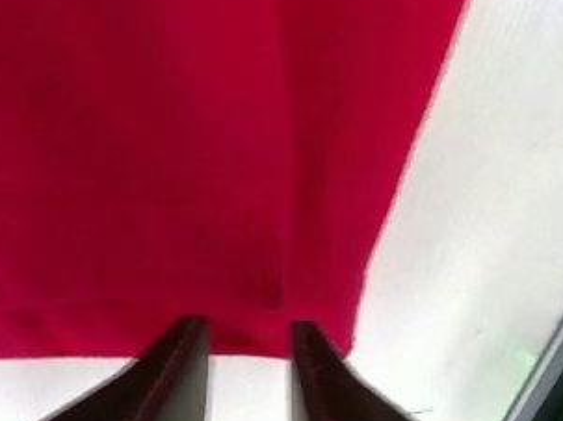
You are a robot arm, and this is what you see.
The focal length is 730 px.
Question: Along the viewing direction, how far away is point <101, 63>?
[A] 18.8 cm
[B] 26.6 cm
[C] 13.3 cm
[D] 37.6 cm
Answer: [C]

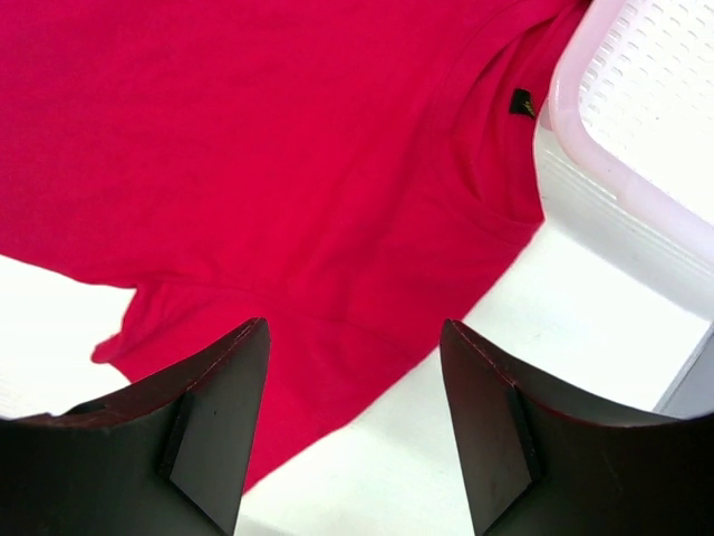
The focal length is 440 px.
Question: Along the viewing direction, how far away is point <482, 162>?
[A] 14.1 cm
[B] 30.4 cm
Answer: [B]

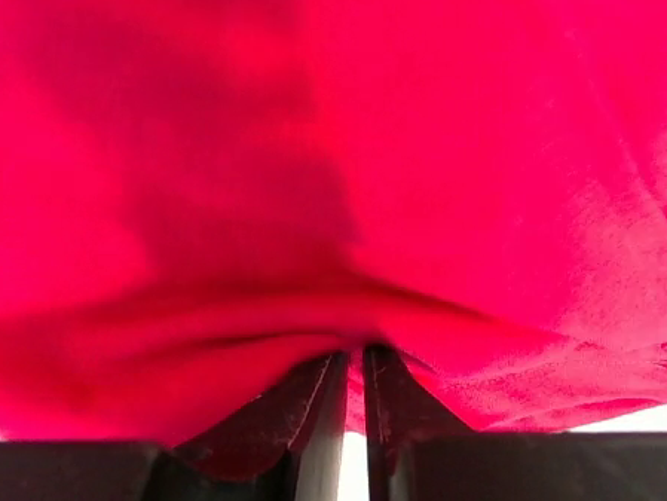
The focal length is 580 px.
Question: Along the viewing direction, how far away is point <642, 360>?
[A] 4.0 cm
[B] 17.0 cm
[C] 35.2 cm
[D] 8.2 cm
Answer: [B]

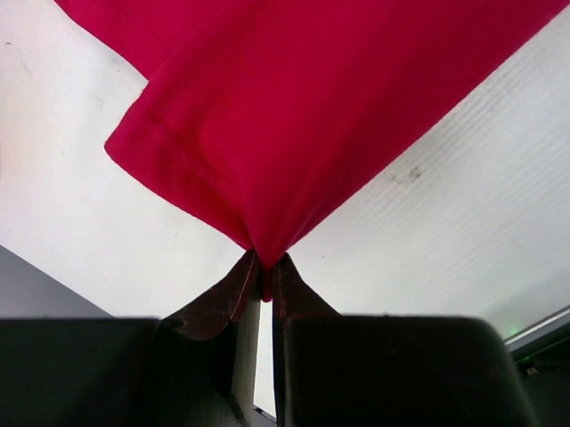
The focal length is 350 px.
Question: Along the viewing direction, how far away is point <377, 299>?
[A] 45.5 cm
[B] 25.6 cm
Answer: [B]

